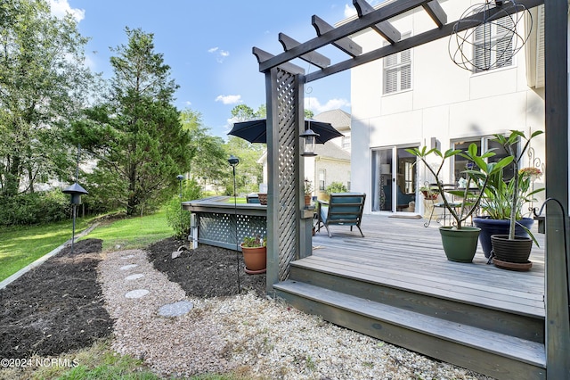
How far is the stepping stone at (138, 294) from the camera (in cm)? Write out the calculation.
Opposite edges: (125, 295), (149, 292)
True size ≈ 31.3 cm
Size in pixels = √((149 - 125)² + (295 - 292)²) = 24 px
Focal length ≈ 270 px
Distance from the camera = focal length · true size / size in pixels = 270 · 31.3 / 24 = 352.1 cm
